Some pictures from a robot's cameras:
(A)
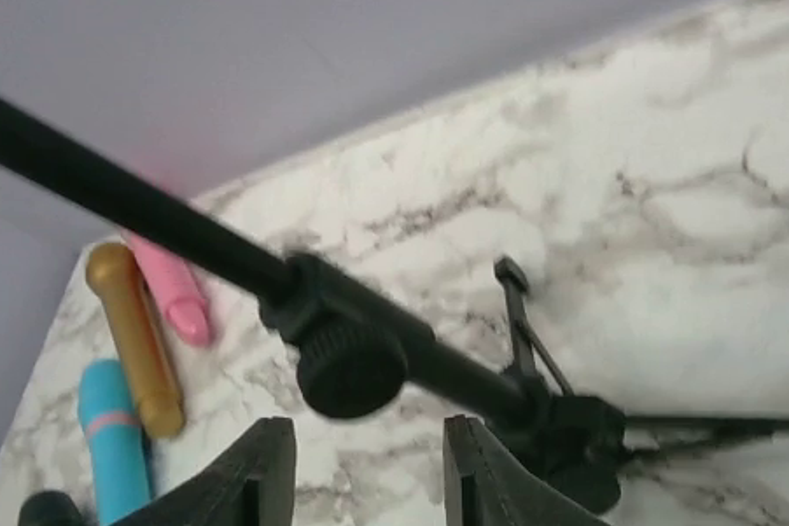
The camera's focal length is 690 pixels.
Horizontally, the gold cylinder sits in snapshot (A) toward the left.
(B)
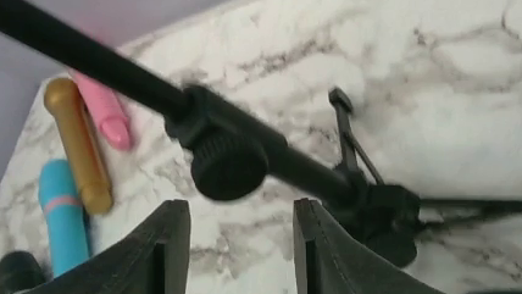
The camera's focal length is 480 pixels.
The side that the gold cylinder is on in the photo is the left.
